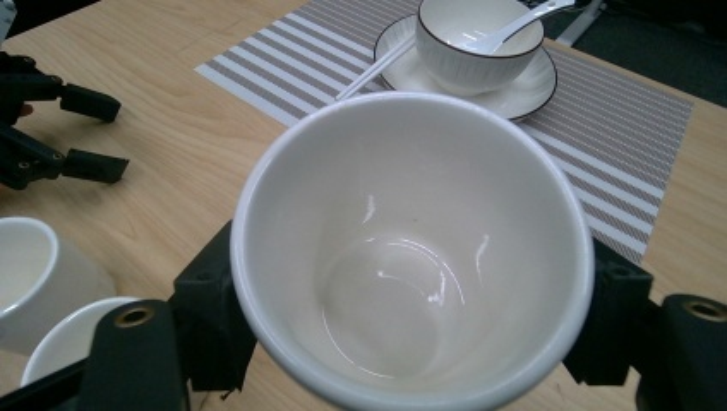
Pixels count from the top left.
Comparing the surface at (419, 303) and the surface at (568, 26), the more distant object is the surface at (568, 26).
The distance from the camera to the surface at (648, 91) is 410 millimetres.
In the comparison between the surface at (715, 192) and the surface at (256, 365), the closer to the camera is the surface at (256, 365).
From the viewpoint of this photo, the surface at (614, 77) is 421 millimetres away.
